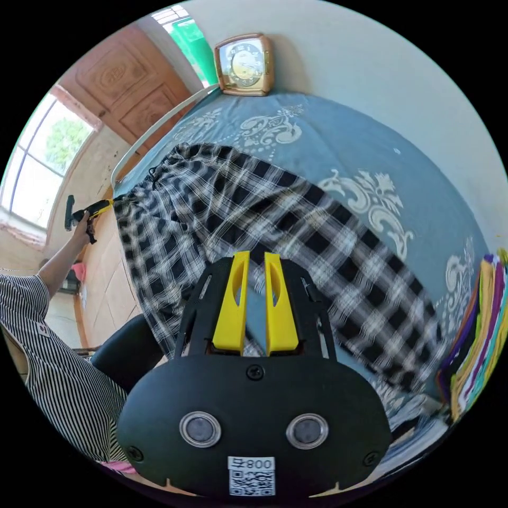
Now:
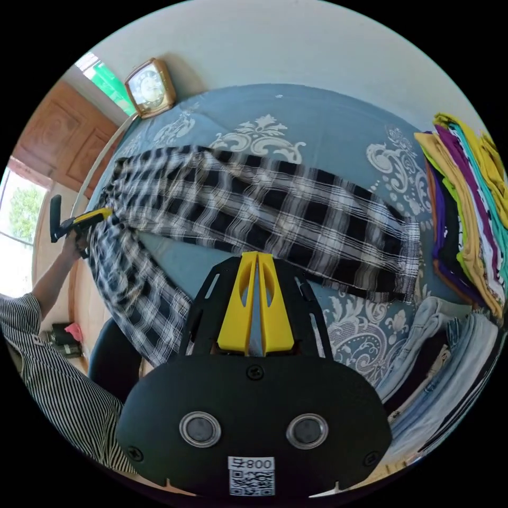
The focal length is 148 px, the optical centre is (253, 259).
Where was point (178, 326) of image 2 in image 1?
hidden
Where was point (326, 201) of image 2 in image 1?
[407, 308]
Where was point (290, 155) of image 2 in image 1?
[399, 246]
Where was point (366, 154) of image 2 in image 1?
[446, 268]
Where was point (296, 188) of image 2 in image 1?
[394, 287]
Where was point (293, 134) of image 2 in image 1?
[406, 218]
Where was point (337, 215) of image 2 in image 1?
[408, 322]
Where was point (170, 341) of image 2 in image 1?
hidden
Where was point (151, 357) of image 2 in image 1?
hidden
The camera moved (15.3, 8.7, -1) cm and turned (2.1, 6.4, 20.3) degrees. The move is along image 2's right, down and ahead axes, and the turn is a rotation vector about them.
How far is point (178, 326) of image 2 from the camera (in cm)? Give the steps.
In image 1: hidden, so can't triangulate
Depth ≈ 22.8 cm
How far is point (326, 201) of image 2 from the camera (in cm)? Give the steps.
In image 1: (407, 308)
Lens distortion: too large to triangulate
Depth ≈ 20.5 cm
